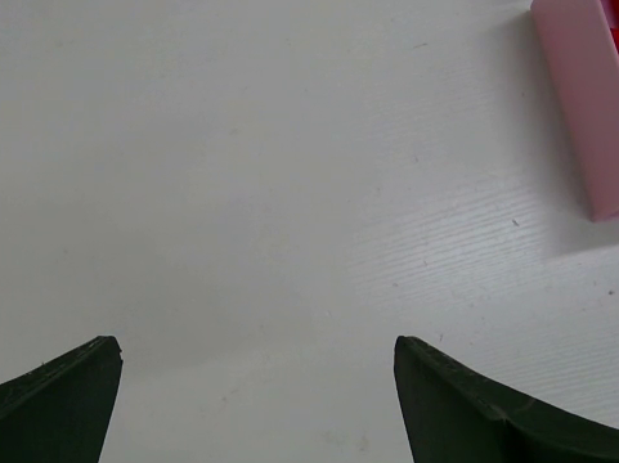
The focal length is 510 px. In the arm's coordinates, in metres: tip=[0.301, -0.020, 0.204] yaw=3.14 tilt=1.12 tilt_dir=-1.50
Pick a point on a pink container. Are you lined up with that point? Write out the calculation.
Pink container: at (573, 14)
Spot straight below the gripper: (307, 381)
Error right in the image ≈ 0.173 m
Error up in the image ≈ 0.216 m
Image right, in the arm's axes = (cos(yaw), sin(yaw)) = (cos(3.14), sin(3.14)) = (-1.000, 0.002)
Image up, in the arm's axes = (-sin(yaw), cos(yaw)) = (-0.002, -1.000)
Move = error right × image right + error up × image up = 0.173 × (-1.000, 0.002) + 0.216 × (-0.002, -1.000) = (-0.173, -0.216) m
Goal = tip + move = (0.301, -0.020) + (-0.173, -0.216) = (0.128, -0.236) m
Length of the move = √((-0.173)² + (-0.216)²) = 0.277 m
Lined up (within 0.02 m)? 0.277 ≥ 0.02, so no
